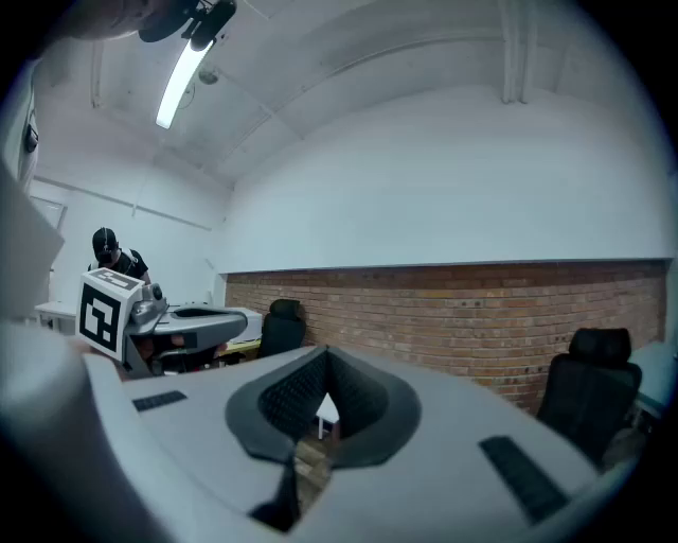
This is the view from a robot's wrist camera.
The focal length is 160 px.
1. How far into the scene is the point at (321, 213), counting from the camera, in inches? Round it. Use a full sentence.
The range from the camera to the point at (321, 213) is 49 in.
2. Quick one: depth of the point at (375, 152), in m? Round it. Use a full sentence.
In camera coordinates, the point at (375, 152) has a depth of 1.06 m.
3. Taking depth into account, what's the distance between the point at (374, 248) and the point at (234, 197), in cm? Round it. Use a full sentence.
The segment joining the point at (374, 248) and the point at (234, 197) has a length of 255 cm.
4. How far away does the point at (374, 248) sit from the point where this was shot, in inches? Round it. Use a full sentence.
From where the picture was taken, the point at (374, 248) is about 38 in away.
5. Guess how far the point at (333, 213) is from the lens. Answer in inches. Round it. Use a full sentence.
From the viewpoint of this photo, the point at (333, 213) is 46 in away.
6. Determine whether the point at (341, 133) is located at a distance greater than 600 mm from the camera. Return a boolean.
true
